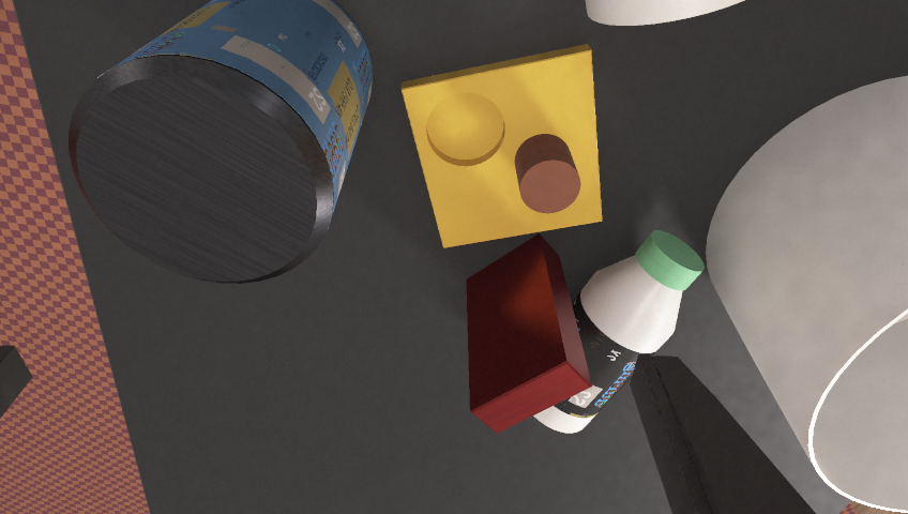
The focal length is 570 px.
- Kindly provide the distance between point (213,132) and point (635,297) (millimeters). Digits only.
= 205
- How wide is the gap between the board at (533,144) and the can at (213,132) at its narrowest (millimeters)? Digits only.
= 13
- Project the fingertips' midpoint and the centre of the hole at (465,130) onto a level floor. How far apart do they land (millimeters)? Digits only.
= 51
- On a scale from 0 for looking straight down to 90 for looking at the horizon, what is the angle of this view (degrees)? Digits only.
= 36
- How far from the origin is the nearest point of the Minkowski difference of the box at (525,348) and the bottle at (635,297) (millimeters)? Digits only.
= 13
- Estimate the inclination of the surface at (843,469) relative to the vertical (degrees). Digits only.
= 0
